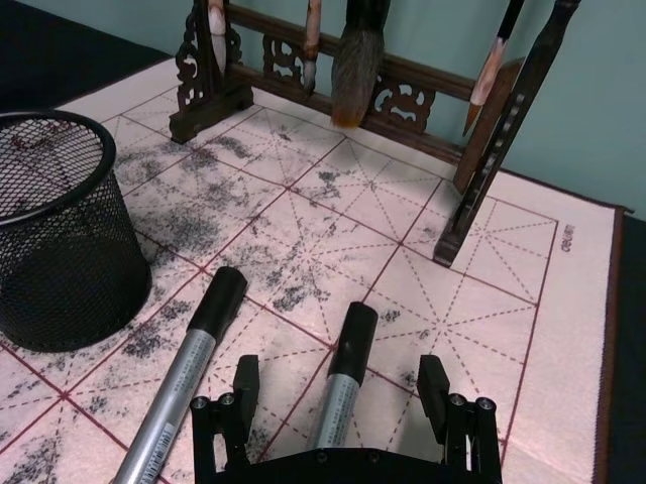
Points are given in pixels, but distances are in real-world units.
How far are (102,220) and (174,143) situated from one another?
0.621 feet

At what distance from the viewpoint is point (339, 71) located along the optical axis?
0.842ft

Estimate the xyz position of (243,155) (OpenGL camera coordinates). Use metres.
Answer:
(-0.068, 0.077, -0.352)

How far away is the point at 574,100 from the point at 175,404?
363 mm

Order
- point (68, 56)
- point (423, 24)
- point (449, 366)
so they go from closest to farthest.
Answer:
point (449, 366)
point (423, 24)
point (68, 56)

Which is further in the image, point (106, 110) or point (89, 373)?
point (106, 110)

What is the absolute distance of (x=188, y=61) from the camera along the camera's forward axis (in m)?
0.352

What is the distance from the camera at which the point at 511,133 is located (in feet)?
0.784

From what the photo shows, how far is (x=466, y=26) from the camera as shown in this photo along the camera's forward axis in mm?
327

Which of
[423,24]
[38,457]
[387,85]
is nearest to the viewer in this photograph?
[38,457]

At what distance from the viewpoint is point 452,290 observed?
0.266 metres

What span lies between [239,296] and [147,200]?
0.124m

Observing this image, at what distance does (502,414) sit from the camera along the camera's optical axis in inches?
8.21

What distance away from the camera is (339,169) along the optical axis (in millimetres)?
348

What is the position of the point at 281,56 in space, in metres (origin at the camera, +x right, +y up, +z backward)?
(-0.031, 0.146, -0.311)

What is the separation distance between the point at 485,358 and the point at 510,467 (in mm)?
57

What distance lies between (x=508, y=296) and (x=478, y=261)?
3.3 centimetres

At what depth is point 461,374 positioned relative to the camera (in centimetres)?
22.3

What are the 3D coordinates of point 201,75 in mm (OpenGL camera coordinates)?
(-104, 146, -345)

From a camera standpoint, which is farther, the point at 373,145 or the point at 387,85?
the point at 373,145

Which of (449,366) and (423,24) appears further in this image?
(423,24)

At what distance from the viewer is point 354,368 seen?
20.6 centimetres

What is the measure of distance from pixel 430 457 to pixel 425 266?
12.4cm
